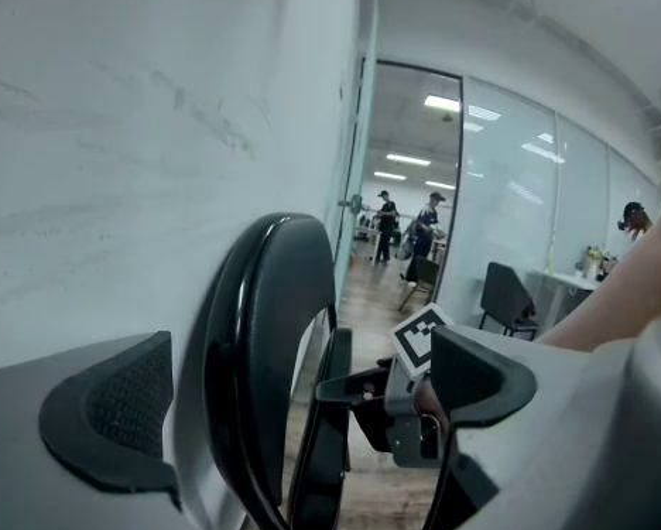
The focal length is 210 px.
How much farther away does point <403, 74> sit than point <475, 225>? 3.3 feet
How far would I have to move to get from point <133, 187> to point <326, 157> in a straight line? 2.0 feet
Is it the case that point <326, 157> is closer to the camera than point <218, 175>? no
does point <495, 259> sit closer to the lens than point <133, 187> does no
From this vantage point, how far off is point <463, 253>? 5.5 feet
